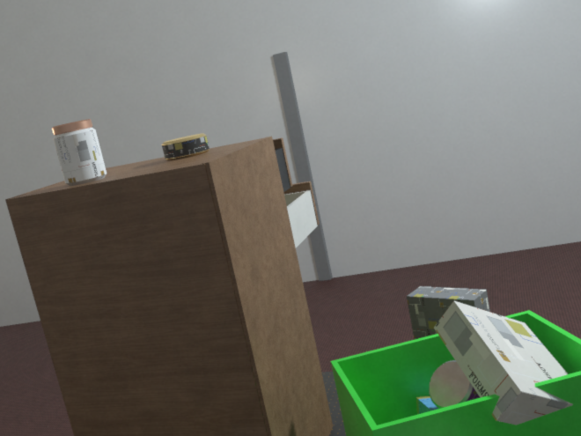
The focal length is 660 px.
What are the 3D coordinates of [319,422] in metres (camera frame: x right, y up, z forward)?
(0.059, -0.408, 1.314)

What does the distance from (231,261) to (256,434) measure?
299 mm

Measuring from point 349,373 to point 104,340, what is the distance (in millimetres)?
435

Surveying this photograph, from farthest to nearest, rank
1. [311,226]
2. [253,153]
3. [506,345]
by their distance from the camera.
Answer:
[311,226] → [253,153] → [506,345]

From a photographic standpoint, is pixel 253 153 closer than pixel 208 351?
No

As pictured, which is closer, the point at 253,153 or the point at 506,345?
the point at 506,345

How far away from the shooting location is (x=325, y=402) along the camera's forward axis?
53.62 inches

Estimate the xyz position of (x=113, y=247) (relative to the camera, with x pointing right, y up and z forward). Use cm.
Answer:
(-29.3, -4.9, 107.4)

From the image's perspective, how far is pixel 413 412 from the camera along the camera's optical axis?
121.0 cm

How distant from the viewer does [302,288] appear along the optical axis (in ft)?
4.34

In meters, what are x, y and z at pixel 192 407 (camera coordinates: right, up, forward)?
(-0.166, -0.321, 1.106)

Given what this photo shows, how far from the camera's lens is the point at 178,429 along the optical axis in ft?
3.69

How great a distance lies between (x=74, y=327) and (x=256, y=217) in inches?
14.73

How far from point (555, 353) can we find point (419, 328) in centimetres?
37.7

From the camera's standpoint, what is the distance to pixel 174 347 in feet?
3.56

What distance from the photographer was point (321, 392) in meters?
1.35

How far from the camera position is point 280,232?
4.082 ft

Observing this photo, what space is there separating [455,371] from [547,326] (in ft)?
0.63

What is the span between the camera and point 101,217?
1.07 metres

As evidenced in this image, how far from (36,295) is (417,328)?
32.13 inches

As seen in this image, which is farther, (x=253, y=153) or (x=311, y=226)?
(x=311, y=226)

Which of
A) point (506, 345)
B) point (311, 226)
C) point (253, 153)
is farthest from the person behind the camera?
point (311, 226)

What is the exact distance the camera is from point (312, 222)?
1521 millimetres
